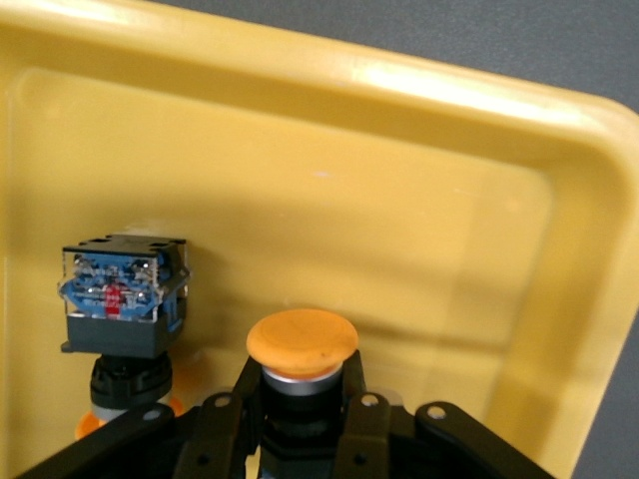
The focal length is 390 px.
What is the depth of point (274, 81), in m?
0.12
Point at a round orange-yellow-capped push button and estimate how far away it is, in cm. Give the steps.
Location: (303, 344)
Endpoints: (246, 344), (357, 344)
Size in the image = 357 - 246 = 111 px
Real size: about 3.8 cm
Depth = focal length * real size / size in the image = 390 * 3.8 / 111 = 13.4 cm
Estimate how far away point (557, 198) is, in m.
0.15
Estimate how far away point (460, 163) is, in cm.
15.2
